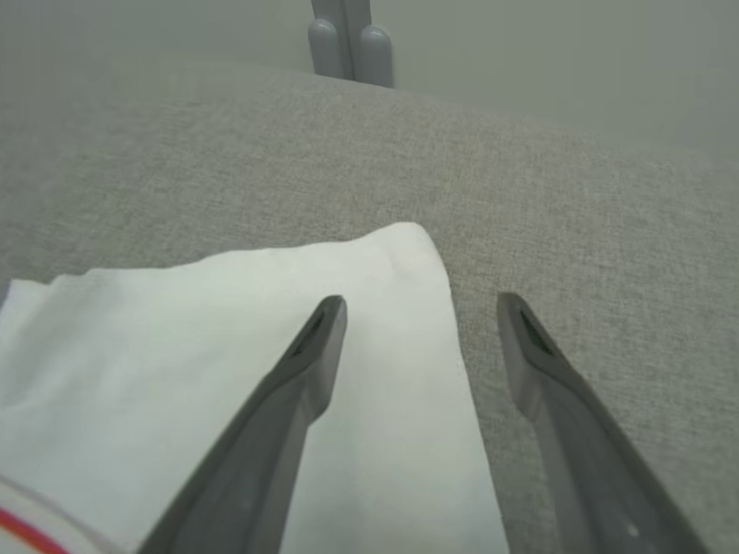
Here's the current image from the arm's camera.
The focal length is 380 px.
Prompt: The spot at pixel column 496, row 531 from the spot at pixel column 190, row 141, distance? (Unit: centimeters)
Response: About 20.3 cm, straight-line.

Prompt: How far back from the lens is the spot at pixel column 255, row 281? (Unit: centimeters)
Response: 14.0 cm or so.

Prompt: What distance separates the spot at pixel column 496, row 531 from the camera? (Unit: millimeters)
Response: The spot at pixel column 496, row 531 sits about 99 mm away.

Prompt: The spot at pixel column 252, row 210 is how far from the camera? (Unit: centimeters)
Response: That's 16.4 cm.

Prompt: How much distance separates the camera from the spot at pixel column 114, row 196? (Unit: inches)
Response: It's roughly 6.7 in from the lens.

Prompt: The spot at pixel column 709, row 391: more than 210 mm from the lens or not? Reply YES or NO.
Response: NO.

